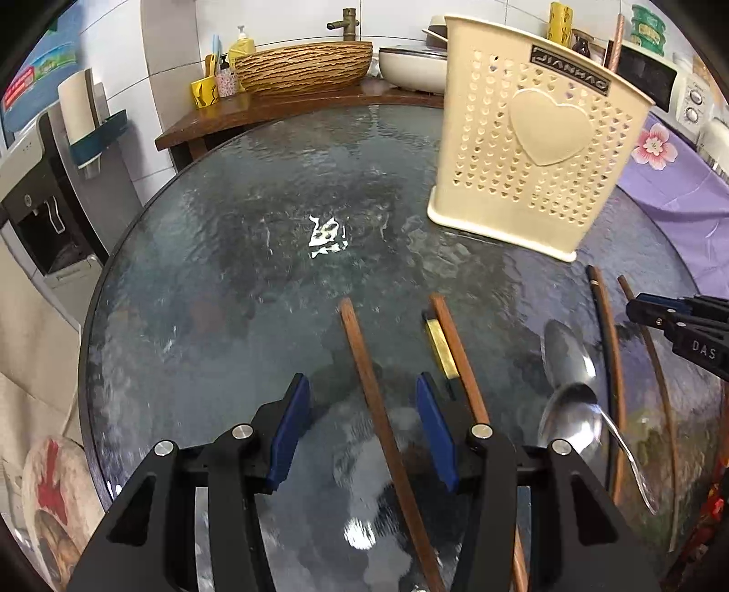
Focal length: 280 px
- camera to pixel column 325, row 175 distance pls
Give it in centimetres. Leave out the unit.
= 25.5
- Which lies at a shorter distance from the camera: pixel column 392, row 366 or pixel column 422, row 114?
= pixel column 392, row 366
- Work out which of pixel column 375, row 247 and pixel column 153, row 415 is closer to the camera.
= pixel column 153, row 415
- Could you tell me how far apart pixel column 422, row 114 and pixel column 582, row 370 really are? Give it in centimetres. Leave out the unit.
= 50.9
